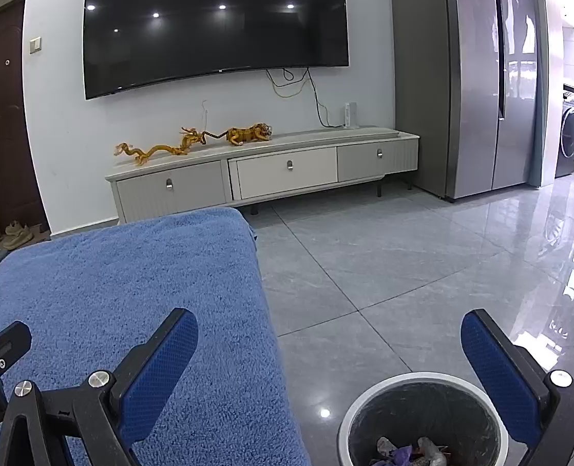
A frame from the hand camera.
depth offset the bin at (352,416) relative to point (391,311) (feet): -1.9
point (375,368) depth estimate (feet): 2.6
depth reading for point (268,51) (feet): 5.2
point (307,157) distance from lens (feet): 5.6
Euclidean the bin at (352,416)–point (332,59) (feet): 6.2
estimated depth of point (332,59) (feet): 5.6
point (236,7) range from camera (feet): 4.7
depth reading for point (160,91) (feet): 5.1
